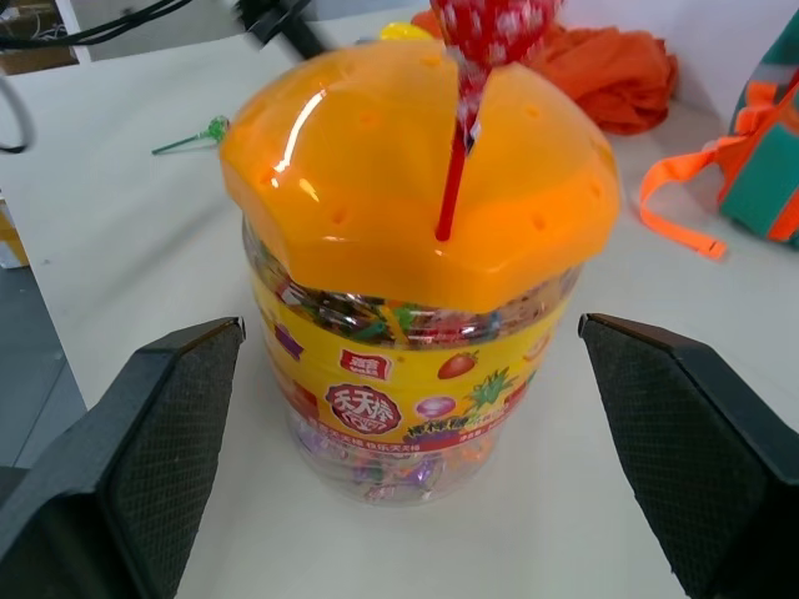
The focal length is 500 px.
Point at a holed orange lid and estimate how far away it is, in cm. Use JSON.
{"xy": [412, 150], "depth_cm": 14.4}
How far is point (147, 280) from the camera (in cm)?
38.9
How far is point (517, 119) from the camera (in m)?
0.157
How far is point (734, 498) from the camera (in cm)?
6.1
